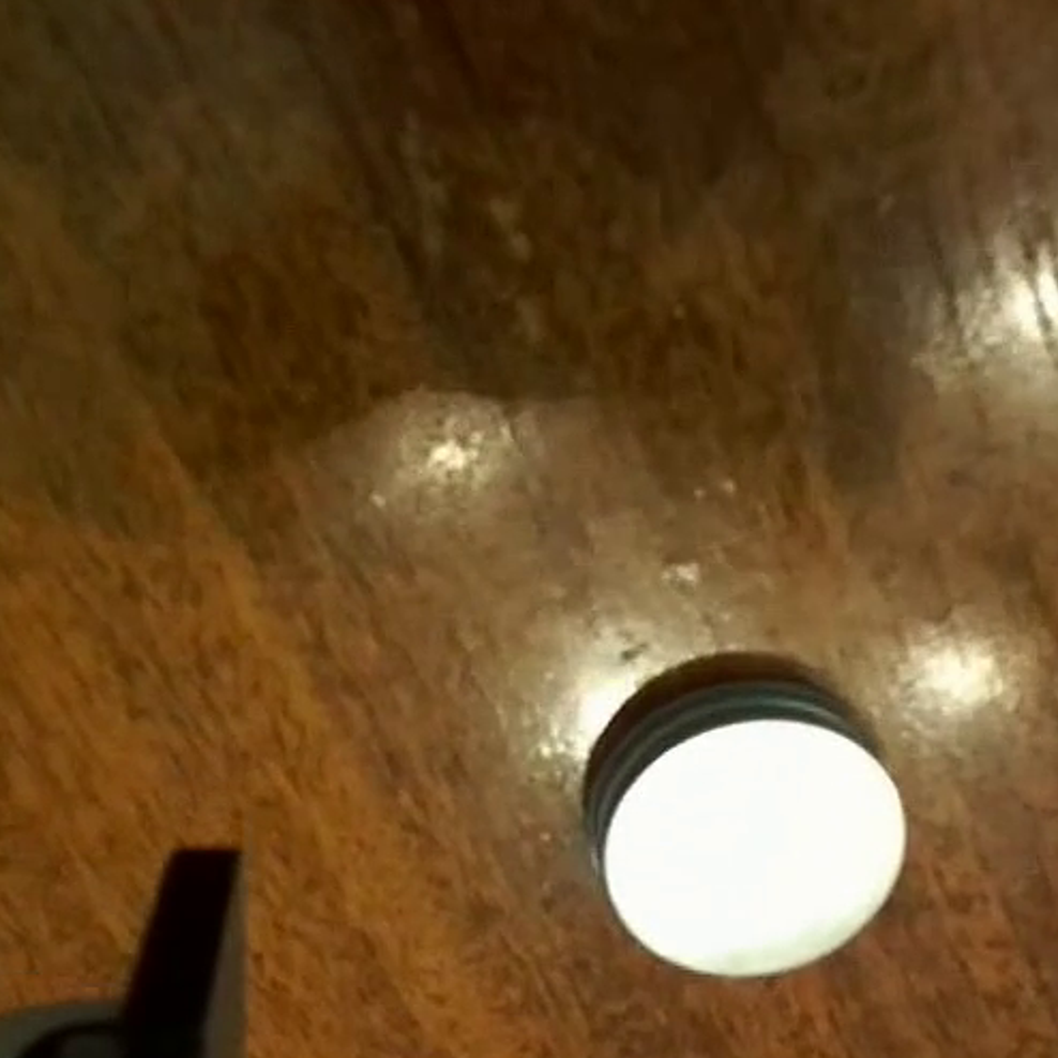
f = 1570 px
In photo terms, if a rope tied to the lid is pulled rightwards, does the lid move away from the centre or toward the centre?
away from the centre
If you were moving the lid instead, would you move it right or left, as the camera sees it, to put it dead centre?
left
